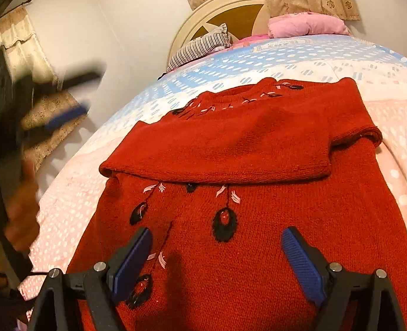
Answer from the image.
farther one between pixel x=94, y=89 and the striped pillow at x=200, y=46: pixel x=94, y=89
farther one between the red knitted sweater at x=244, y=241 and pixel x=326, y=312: red knitted sweater at x=244, y=241
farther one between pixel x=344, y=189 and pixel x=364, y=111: pixel x=364, y=111
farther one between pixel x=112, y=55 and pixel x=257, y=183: pixel x=112, y=55
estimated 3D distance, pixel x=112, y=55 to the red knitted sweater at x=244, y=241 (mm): 2425
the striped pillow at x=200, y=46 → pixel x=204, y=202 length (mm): 1575
